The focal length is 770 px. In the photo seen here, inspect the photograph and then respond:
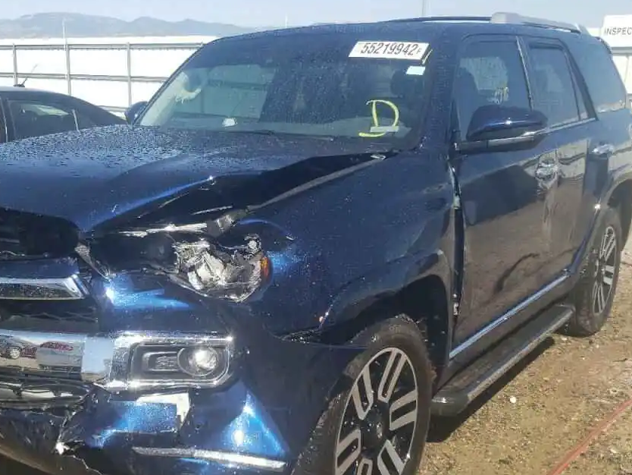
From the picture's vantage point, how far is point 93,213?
2.41 m

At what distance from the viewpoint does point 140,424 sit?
2228 mm

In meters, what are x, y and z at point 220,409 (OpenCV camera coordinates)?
(-0.28, 0.51, 2.24)

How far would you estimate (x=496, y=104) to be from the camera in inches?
149

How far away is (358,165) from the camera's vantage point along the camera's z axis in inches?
118

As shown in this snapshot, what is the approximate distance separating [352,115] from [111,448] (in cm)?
196

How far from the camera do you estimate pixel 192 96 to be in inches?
168

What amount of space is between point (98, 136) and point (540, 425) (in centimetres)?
268

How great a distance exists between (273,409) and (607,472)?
6.69 ft

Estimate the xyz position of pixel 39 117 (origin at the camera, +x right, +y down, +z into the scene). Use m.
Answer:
(-2.43, -1.05, 6.64)

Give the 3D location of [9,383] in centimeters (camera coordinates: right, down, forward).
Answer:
(-103, 49, 247)

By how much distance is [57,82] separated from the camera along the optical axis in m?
20.8

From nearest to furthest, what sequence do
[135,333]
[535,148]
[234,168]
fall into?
1. [135,333]
2. [234,168]
3. [535,148]

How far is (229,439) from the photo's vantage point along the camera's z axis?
2228 mm

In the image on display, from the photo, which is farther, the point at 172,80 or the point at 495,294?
the point at 172,80

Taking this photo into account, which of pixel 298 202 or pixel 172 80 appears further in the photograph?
pixel 172 80

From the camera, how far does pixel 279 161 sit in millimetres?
2867

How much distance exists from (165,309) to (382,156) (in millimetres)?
1243

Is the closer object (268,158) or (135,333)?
(135,333)

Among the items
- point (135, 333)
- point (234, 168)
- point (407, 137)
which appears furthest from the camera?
point (407, 137)

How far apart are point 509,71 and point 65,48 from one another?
18329 millimetres

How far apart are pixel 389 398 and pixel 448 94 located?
1.39 metres

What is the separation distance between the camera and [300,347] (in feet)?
7.75
